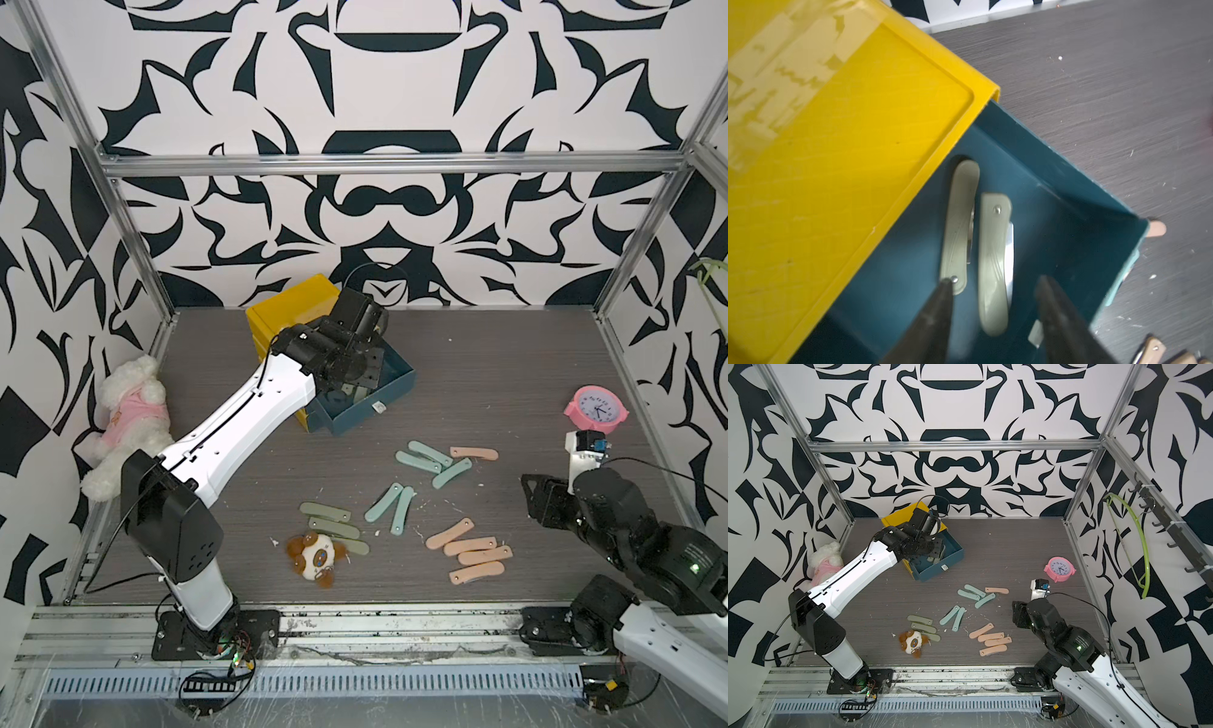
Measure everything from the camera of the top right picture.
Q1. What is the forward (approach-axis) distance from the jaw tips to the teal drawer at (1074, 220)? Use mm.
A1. Approximately 81 millimeters.

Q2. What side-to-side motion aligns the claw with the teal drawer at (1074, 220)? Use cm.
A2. 7.2 centimeters to the right, approximately.

